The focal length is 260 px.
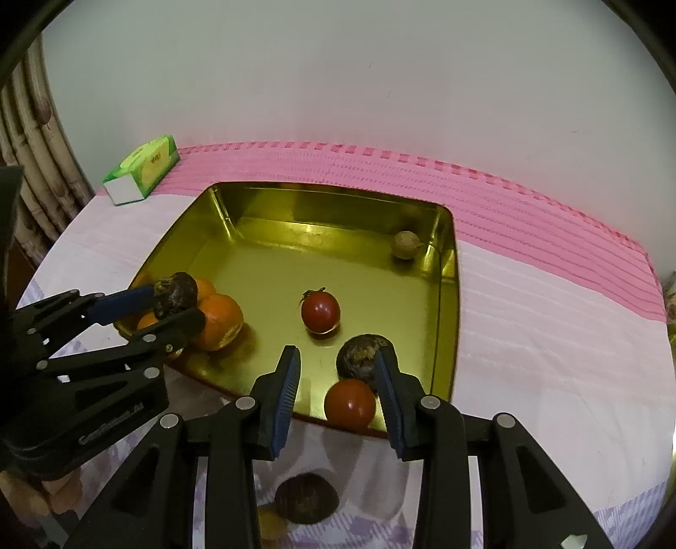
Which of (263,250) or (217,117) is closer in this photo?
(263,250)

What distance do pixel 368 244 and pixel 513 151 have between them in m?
0.263

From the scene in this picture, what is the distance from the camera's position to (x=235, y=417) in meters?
0.069

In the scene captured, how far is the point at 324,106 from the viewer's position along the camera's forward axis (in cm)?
31.4

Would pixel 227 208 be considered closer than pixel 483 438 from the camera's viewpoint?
No

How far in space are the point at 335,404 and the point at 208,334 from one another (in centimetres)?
9.5

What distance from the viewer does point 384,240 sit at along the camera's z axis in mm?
240

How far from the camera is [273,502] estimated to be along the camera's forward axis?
0.106 m

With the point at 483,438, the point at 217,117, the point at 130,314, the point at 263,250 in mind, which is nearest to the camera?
the point at 483,438

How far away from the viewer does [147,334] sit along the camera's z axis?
105 mm

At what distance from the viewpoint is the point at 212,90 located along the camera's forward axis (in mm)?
319

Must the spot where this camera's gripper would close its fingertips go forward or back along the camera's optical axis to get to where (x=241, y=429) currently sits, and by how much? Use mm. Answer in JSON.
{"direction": "back", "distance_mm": 63}

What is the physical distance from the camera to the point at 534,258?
0.734ft

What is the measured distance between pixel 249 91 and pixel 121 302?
37.2 cm

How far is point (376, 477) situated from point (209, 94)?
0.559 m

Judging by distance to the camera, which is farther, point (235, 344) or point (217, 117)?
point (217, 117)

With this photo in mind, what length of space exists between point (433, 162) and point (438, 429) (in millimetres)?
355

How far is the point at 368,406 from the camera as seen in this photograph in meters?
0.124

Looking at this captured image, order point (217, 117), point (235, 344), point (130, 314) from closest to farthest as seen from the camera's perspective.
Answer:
point (130, 314)
point (235, 344)
point (217, 117)

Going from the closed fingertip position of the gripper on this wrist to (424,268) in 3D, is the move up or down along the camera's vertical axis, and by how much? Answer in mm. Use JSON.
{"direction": "up", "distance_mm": 52}

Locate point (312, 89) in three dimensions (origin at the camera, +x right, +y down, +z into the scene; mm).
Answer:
(-34, -285, 295)

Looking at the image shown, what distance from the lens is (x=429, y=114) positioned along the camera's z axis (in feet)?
0.907

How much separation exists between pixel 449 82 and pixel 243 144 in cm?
34.6

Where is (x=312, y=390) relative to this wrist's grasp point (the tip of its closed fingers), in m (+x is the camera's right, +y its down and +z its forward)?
(-0.017, 0.034, 0.037)

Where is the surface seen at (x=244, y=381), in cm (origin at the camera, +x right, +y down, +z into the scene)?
(-6.6, 6.8, 17.0)

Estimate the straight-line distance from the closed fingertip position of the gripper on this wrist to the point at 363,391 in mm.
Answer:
22

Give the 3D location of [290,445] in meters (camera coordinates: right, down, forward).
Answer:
(-0.030, 0.102, 0.144)
